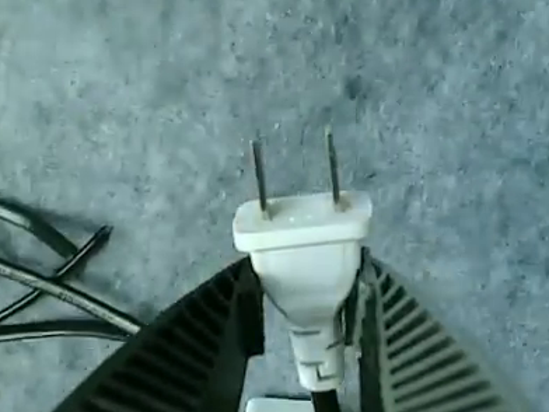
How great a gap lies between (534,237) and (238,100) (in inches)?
3.88

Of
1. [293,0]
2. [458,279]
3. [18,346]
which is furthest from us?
[18,346]

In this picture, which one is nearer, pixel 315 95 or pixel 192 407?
pixel 192 407

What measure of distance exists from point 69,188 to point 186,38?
0.06 meters

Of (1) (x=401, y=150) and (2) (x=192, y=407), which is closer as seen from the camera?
(2) (x=192, y=407)

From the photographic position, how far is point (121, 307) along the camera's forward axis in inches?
8.60

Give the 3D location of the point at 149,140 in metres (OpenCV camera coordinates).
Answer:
(-0.038, -0.020, 0.193)

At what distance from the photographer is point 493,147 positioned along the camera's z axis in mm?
181

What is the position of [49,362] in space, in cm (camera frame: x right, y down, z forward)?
(-7.9, 5.5, 23.1)

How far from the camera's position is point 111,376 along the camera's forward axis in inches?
3.83

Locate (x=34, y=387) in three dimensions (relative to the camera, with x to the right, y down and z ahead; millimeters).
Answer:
(-86, 65, 236)

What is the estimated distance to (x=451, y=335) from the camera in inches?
4.04

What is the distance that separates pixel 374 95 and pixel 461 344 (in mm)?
95

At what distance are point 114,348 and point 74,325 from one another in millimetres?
16

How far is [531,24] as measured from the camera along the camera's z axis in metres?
0.17

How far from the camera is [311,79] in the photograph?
0.587ft

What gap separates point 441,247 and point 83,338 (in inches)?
4.98

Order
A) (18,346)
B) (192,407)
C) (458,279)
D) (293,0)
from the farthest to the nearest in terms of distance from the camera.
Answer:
(18,346), (458,279), (293,0), (192,407)

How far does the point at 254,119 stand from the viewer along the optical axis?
0.19 meters

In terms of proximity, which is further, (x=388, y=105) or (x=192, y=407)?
(x=388, y=105)

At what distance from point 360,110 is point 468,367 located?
0.10 m

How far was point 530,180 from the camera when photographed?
183 millimetres

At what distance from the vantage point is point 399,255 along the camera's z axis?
198mm
